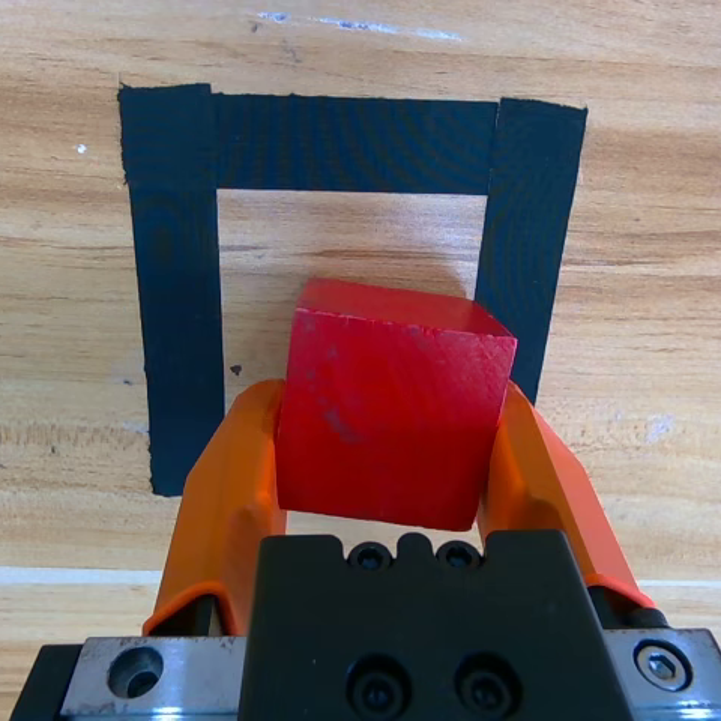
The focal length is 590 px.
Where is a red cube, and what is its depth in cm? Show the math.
Position in the image: (397, 374)
Endpoints: (286, 391), (496, 420)
Apparent size = √((496 - 286)² + (420 - 391)²) = 212 px
Real size ≈ 3.8 cm
Depth = focal length × real size / apparent size = 590 × 3.8 / 212 = 10.6 cm
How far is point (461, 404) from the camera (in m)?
0.106
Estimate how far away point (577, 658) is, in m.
0.063
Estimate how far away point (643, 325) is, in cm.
14.8
